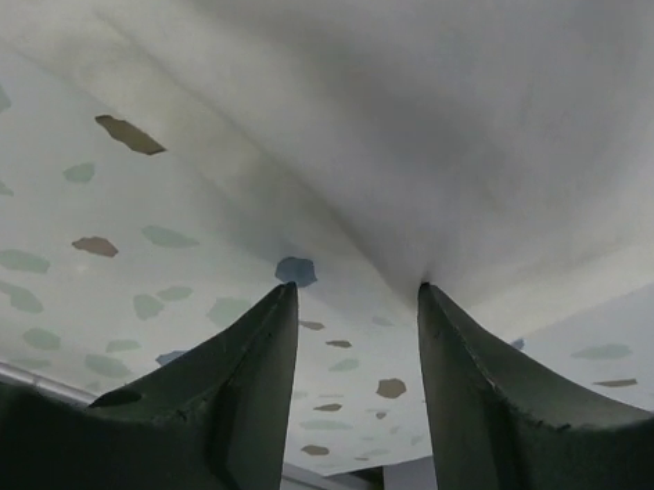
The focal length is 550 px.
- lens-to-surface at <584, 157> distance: 11.7 cm
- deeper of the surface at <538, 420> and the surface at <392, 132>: The surface at <392, 132>
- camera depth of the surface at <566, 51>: 9.7 cm
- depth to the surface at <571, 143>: 11.4 cm
